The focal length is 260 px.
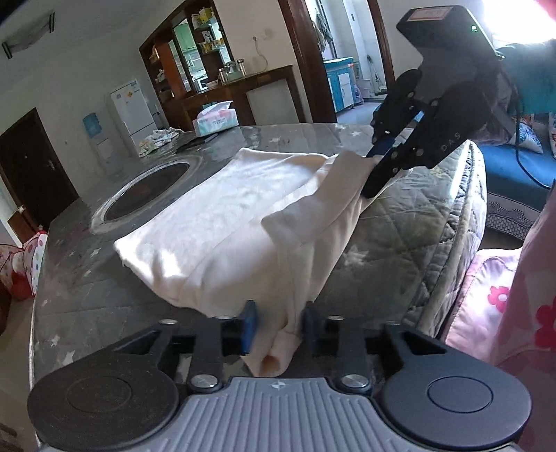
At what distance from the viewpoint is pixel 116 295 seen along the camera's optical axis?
0.26 metres

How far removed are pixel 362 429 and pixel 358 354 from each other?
0.101ft

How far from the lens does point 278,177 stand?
345 mm

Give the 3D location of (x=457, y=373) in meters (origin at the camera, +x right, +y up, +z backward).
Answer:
(0.051, -0.037, -0.054)

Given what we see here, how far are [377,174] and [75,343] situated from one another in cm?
36.6

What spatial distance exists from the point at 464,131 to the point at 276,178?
0.807ft

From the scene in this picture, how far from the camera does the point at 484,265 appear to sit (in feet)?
0.68

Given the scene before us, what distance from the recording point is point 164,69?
10.222 feet

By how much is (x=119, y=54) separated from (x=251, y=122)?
294.7cm

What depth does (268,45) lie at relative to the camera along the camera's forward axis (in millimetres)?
1878

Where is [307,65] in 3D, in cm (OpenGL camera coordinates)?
(23.7, 157.3, -186.4)

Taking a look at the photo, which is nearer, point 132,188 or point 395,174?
point 395,174

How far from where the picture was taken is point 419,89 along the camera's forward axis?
0.625 ft

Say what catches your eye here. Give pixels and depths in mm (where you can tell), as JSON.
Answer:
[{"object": "crumpled cloth", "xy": [160, 137], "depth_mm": 925}, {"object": "tissue box", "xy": [215, 120], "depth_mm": 670}, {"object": "blue sofa", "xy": [504, 167]}, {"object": "grey quilted table cover", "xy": [400, 236], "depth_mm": 208}, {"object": "cream garment", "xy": [222, 216], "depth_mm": 306}]

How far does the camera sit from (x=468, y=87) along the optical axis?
0.14 m

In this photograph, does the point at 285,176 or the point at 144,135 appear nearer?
the point at 285,176

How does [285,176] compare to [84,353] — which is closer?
[84,353]

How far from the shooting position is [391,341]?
7.7 cm
